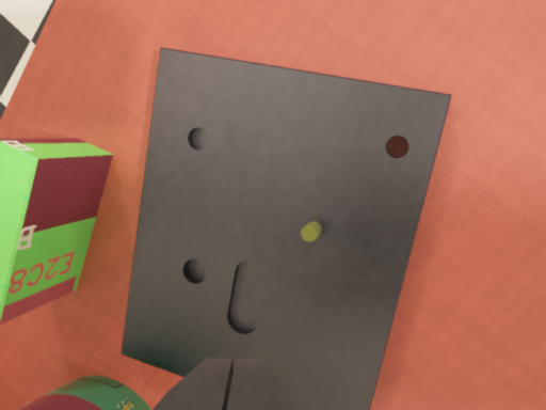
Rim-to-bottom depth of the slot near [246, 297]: 0.3 centimeters
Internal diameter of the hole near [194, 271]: 0.9 centimeters
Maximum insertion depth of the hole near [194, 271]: 0.4 centimeters
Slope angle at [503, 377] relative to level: 0 degrees
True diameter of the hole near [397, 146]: 0.7 centimeters
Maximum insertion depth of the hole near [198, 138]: 0.3 centimeters
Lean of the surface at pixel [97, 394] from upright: 8 degrees
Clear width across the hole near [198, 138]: 0.8 centimeters
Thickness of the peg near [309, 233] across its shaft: 0.5 centimeters
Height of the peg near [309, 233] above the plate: 0.7 centimeters
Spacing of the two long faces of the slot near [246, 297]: 1.2 centimeters
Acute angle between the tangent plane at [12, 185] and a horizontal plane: 0 degrees
